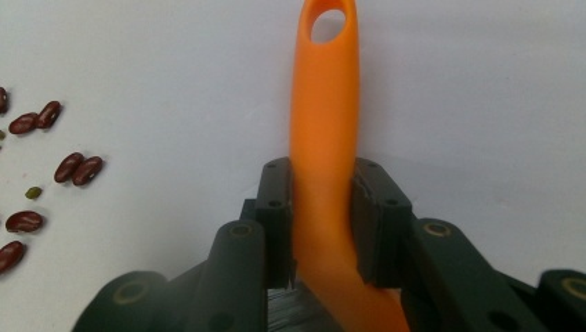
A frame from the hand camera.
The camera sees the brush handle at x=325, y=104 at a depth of 9 centimetres.
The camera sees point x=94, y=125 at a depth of 14 centimetres.
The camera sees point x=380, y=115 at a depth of 12 centimetres.
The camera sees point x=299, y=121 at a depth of 9 centimetres.
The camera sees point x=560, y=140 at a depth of 10 centimetres.
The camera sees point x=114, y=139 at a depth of 14 centimetres.
